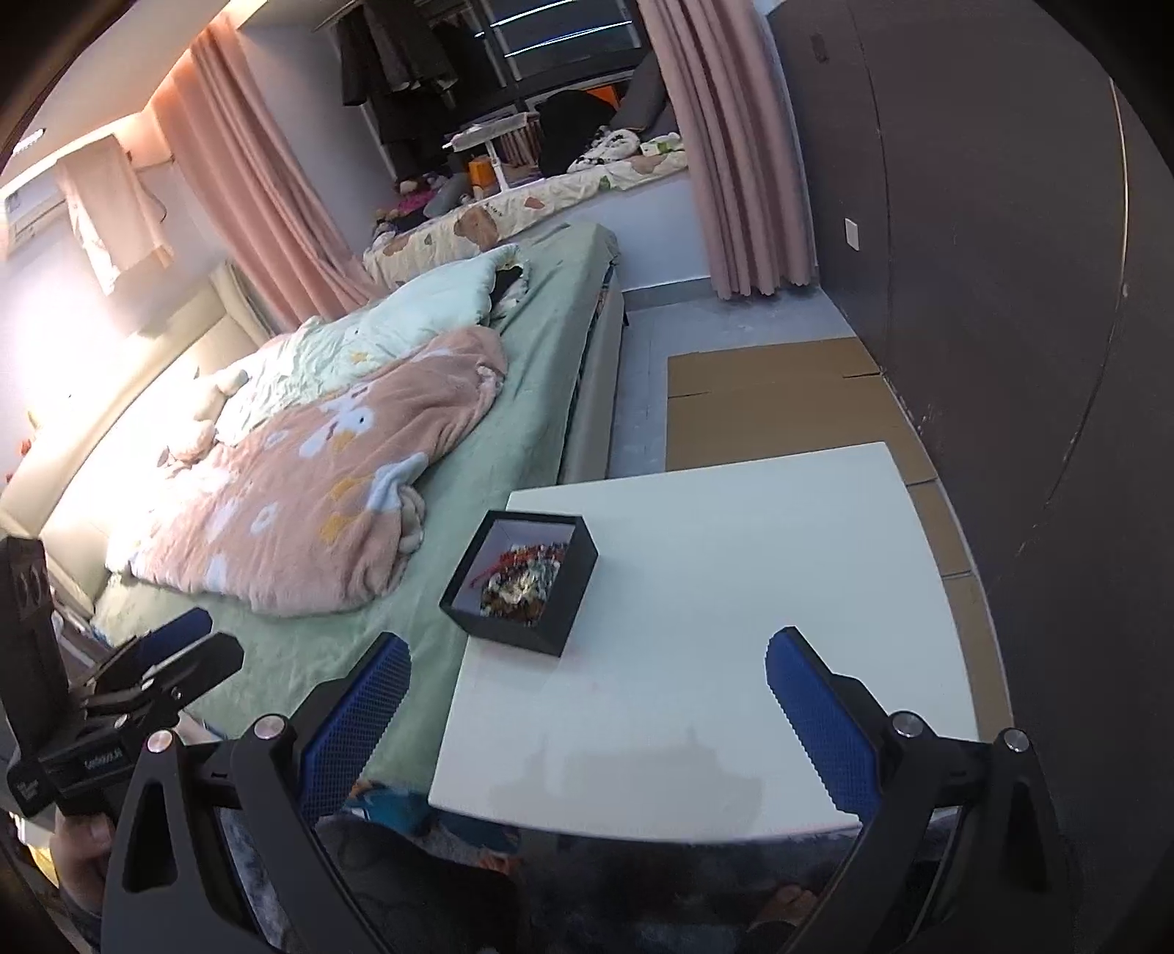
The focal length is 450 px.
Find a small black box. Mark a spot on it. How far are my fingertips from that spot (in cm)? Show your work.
Where the fingertips would meet: at (590, 628), depth ≈ 12.9 cm
Small black box: at (503, 528), depth ≈ 45.9 cm
Forward = object depth - fingertip depth = 45.9 - 12.9 = 33.0 cm
Right of the fingertips ≈ -8.7 cm
Down from the fingertips ≈ -1.2 cm
Straight-line distance = sqrt(forward^2 + right^2 + down^2) = sqrt(33.0^2 + (-8.7)^2 + (-1.2)^2) = 34.1 cm
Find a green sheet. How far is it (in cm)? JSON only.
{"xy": [515, 448], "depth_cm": 64.1}
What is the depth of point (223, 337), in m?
1.720
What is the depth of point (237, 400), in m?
1.177
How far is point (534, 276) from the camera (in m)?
1.150
